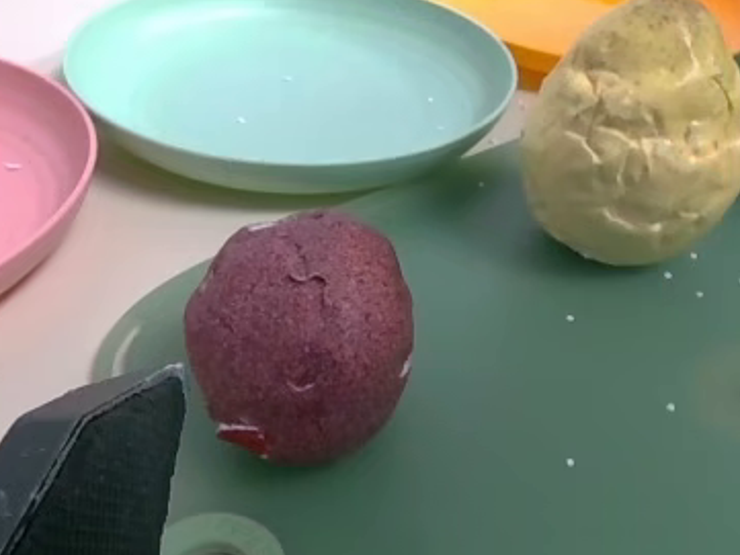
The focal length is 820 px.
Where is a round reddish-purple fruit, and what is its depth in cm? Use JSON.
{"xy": [302, 308], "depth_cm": 17.9}
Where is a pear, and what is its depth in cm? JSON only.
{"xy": [634, 134], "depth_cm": 23.8}
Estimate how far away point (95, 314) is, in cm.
24.3
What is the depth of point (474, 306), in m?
0.257
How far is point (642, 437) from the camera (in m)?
0.220
